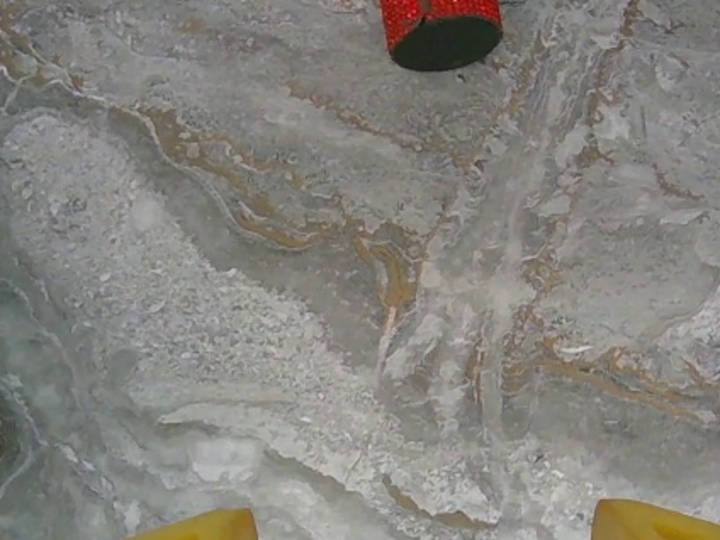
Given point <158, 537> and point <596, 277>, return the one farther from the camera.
Point <596, 277>
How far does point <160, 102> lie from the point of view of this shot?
Around 0.256 m
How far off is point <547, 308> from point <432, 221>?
Around 0.050 m
